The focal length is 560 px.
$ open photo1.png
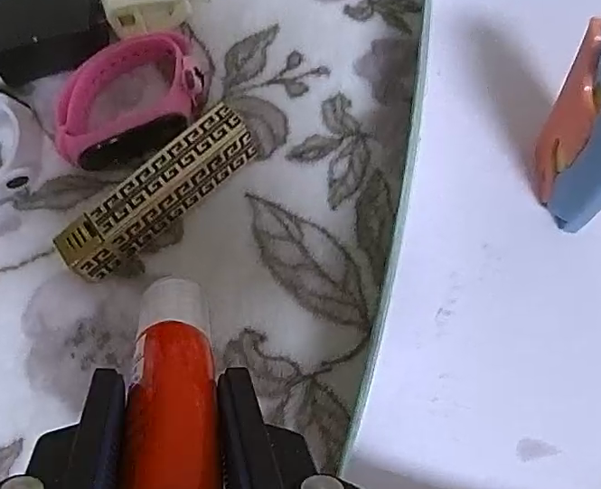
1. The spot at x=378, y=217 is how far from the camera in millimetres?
196mm
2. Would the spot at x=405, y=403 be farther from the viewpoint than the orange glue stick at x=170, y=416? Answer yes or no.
yes
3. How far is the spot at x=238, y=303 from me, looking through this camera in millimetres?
190mm
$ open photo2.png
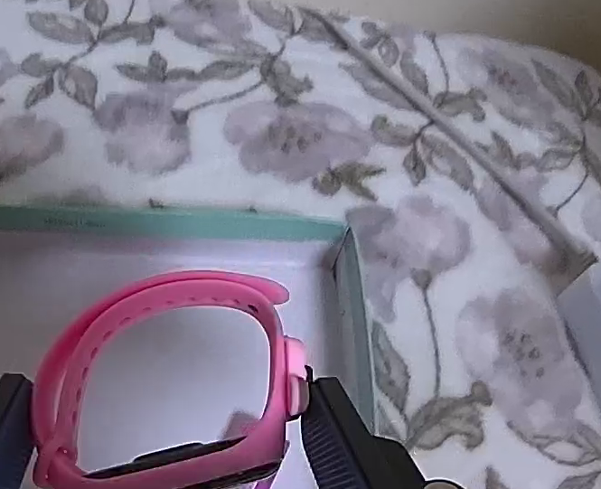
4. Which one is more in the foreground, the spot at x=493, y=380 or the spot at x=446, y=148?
the spot at x=493, y=380
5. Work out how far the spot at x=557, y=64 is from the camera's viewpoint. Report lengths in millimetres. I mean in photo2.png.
377mm
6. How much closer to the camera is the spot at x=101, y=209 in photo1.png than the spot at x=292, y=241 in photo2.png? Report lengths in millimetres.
52mm
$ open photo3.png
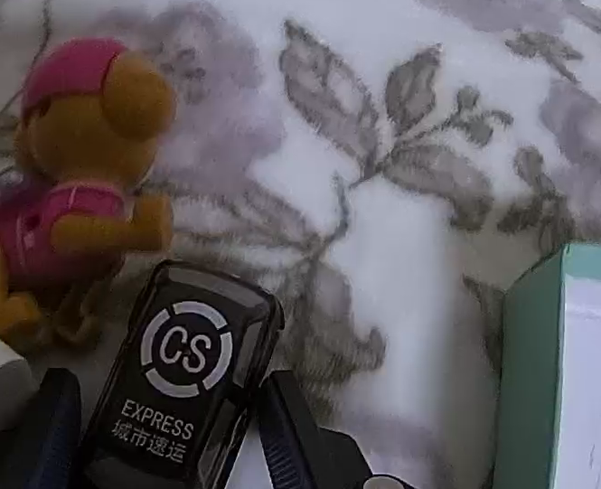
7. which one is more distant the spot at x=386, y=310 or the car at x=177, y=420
the spot at x=386, y=310
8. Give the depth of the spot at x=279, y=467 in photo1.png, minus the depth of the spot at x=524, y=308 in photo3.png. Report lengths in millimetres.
-41mm
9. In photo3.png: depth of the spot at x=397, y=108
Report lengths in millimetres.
166mm
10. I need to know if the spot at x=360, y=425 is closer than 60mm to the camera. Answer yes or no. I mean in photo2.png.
no
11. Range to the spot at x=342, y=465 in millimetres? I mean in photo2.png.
94mm
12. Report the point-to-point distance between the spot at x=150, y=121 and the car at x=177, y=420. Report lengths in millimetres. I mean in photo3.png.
65mm
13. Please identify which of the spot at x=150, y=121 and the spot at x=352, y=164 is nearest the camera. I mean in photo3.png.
the spot at x=150, y=121
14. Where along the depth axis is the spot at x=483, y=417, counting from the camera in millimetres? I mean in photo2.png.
226mm
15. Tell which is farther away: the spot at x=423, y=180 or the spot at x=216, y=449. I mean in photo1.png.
the spot at x=423, y=180
